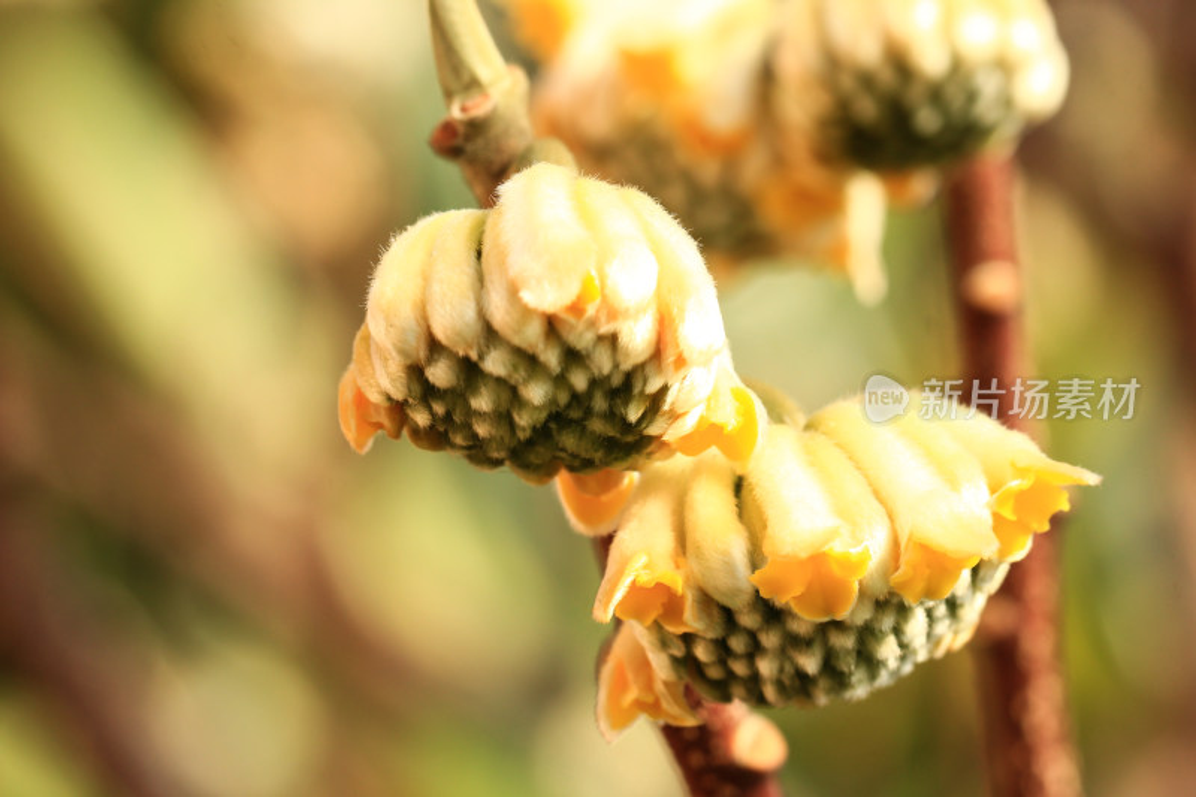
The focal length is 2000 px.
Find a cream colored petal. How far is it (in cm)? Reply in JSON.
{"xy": [918, 495], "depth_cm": 15.6}
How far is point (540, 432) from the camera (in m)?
0.151
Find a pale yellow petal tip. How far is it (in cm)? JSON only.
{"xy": [815, 582], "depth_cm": 15.2}
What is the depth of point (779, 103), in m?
0.225
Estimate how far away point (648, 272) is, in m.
0.145
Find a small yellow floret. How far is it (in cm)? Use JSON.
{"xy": [637, 688], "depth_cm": 16.5}
